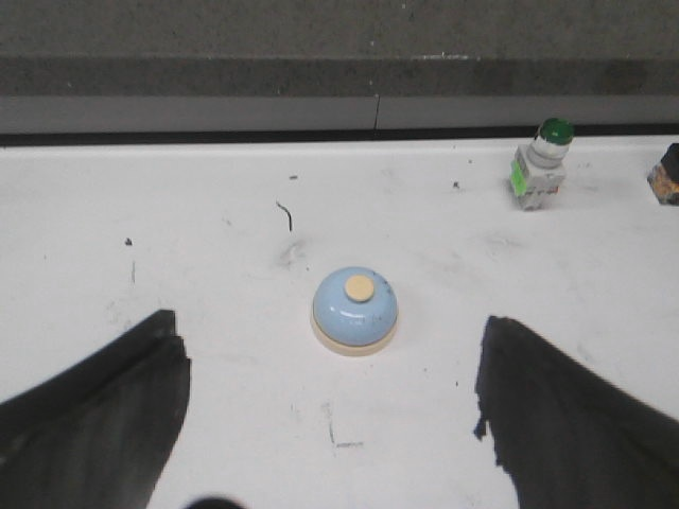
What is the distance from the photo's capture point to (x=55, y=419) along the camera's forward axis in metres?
0.069

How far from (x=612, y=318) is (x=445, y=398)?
0.479 ft

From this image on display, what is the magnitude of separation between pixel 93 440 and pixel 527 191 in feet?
1.322

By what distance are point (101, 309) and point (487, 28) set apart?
383mm

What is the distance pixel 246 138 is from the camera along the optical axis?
487 millimetres

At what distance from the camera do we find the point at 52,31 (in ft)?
1.346

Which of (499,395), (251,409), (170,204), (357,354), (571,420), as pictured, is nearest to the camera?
(571,420)

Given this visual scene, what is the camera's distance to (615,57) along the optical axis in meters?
0.432

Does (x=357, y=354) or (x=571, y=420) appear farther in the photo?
(x=357, y=354)

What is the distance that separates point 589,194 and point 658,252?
7.3cm

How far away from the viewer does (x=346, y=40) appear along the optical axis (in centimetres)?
42.7

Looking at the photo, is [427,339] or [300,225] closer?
[427,339]

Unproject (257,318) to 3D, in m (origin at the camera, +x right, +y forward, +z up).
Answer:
(-0.060, 0.375, -0.063)

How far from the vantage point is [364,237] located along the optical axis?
1.392 feet

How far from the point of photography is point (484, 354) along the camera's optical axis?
11.3 centimetres

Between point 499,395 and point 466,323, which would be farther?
point 466,323

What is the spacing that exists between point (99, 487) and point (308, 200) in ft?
1.216

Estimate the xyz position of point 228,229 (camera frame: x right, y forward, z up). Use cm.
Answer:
(-9.0, 42.1, 0.1)

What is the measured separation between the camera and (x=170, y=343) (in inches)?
3.99

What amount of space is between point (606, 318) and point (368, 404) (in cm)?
19.0

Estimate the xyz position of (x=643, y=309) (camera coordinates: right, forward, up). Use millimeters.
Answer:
(228, 394, -59)

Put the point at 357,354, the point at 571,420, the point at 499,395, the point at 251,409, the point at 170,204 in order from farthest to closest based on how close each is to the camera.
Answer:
the point at 170,204 > the point at 357,354 > the point at 251,409 > the point at 499,395 > the point at 571,420

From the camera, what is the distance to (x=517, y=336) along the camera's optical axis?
100 mm
